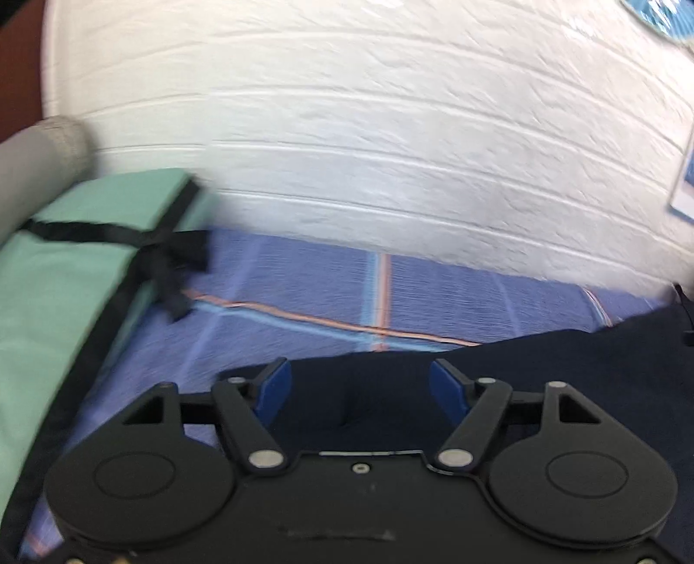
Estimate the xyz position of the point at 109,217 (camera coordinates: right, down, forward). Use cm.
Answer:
(-28.3, -7.7, 29.6)

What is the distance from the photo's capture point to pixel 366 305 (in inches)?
12.67

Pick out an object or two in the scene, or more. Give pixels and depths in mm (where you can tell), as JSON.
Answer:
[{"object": "blue checked bedsheet", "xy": [304, 294], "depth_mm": 327}, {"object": "grey bolster", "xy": [35, 160]}, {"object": "white brick-pattern wall", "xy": [391, 151], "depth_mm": 366}]

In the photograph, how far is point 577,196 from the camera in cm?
35.2

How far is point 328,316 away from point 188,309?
0.14 meters

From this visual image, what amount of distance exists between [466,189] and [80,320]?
445mm

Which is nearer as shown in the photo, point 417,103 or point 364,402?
point 364,402

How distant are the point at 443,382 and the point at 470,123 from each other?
316mm

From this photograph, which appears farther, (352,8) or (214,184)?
(214,184)

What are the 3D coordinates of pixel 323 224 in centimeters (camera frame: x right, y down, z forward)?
(-3.9, -8.4, 45.1)

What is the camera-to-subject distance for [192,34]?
28.6cm

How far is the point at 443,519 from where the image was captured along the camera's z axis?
43 mm

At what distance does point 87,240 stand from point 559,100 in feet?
1.86

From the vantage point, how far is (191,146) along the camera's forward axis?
1.311 ft

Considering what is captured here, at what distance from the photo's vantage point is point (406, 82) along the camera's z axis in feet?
1.00

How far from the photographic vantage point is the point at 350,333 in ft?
0.96

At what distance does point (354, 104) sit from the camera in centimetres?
33.3

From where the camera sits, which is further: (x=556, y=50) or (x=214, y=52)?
(x=214, y=52)
